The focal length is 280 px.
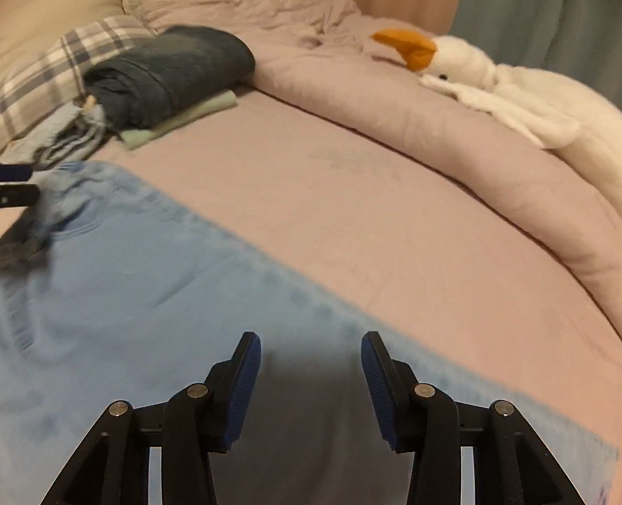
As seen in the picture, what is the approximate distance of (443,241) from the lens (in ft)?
0.935

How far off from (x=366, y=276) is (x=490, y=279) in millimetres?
148

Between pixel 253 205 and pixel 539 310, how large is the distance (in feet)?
1.149

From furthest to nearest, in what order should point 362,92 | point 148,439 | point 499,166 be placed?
point 362,92 > point 499,166 > point 148,439

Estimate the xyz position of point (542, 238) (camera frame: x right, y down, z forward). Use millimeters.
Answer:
(303, -23, 270)

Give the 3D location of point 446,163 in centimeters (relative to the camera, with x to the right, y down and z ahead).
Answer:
(18.0, -12.2, 32.5)

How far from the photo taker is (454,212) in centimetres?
31.8

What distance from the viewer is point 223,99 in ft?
1.210

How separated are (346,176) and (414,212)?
0.096 meters

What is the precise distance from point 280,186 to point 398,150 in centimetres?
18.9

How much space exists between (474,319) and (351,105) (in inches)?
13.30

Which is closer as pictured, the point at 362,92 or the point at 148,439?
the point at 148,439

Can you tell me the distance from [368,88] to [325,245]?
0.962 ft

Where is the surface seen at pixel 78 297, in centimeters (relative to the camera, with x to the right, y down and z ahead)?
(-19.1, 3.3, 16.5)

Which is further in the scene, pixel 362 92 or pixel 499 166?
pixel 362 92

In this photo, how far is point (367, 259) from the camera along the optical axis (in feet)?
0.848

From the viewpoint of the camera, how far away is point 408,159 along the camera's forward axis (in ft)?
1.238

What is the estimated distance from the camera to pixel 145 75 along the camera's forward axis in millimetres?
290

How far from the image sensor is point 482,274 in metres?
0.261

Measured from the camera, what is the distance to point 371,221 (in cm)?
29.1

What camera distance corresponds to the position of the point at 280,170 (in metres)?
0.328

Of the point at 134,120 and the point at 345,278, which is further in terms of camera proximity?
the point at 134,120

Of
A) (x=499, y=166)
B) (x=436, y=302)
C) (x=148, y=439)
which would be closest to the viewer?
(x=148, y=439)
